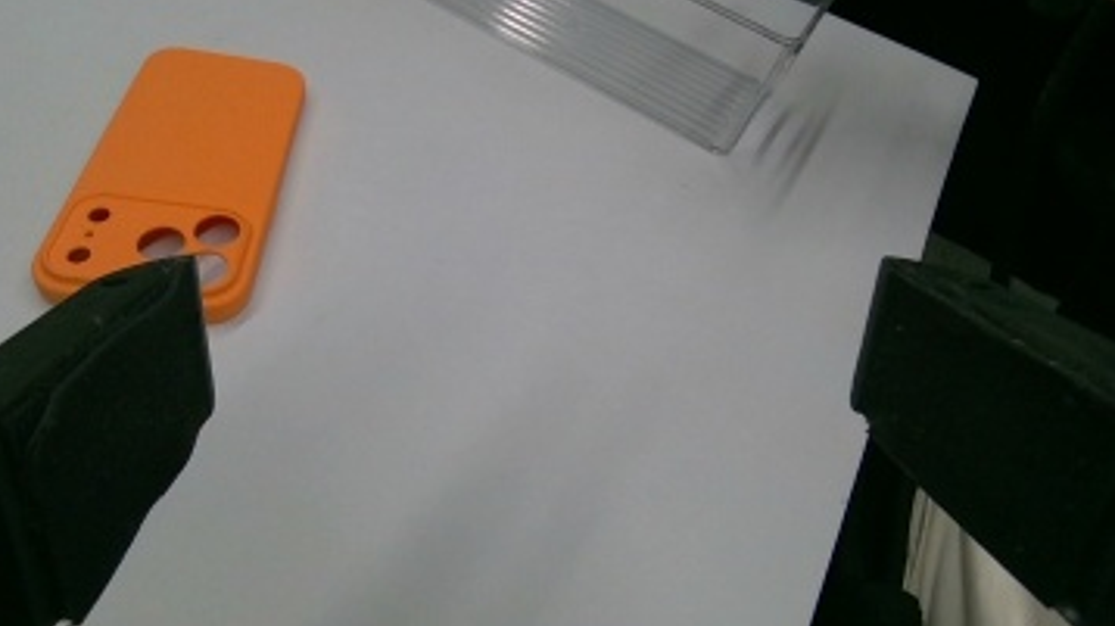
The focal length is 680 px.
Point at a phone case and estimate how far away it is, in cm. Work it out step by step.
Position in the image: (175, 179)
Edges: (89, 161), (272, 211)
Span in the image = sqrt((272 - 89)^2 + (211 - 161)^2) = 190 px
Physical span: about 7.5 cm
Distance = focal length * physical span / span in the image = 680 * 7.5 / 190 = 26.8 cm
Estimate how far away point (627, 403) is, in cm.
25.8
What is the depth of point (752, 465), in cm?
25.2
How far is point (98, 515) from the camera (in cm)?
6.7
